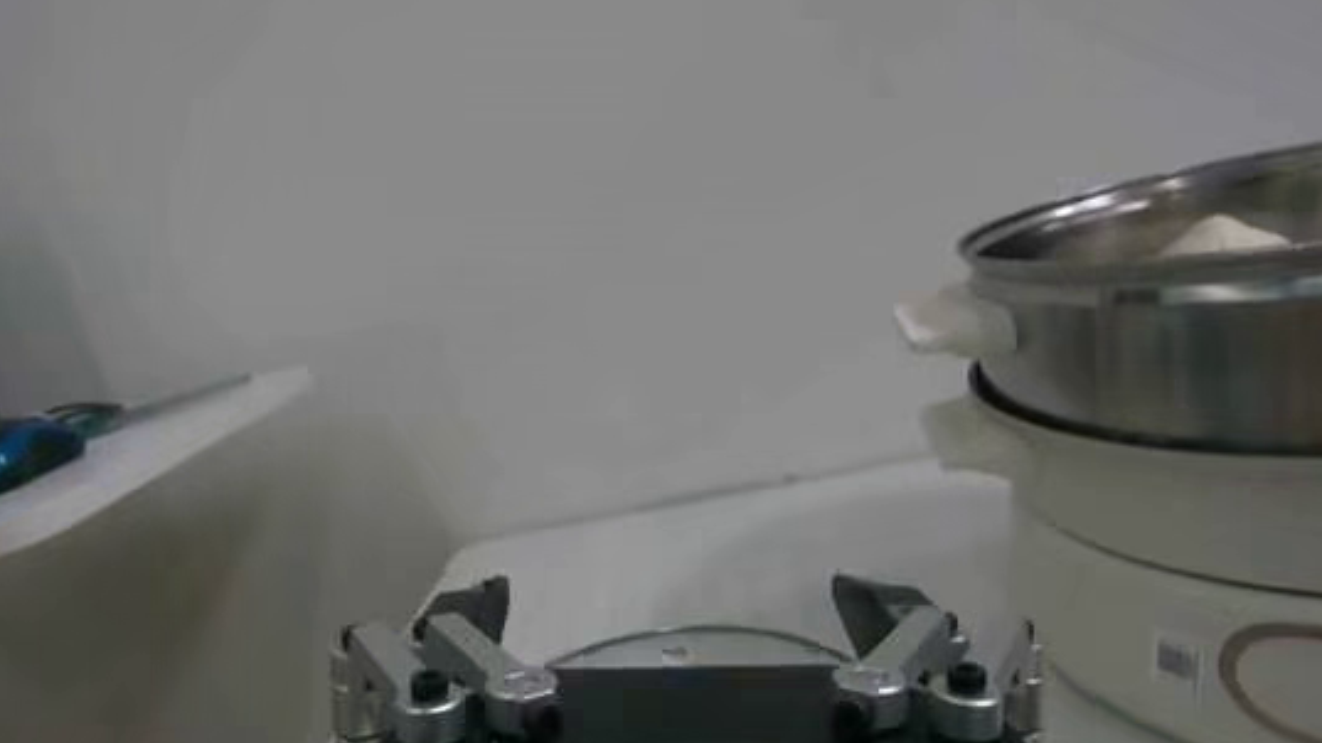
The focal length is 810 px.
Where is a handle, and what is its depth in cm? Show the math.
Location: (953, 323)
Endpoints: (897, 322), (1013, 322)
Size in pixels = 1013 - 897 = 116 px
Physical size ≈ 5.6 cm
Distance = focal length × physical size / size in pixels = 810 × 5.6 / 116 = 39.1 cm
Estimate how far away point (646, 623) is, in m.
0.56
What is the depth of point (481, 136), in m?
0.70
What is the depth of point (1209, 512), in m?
0.30
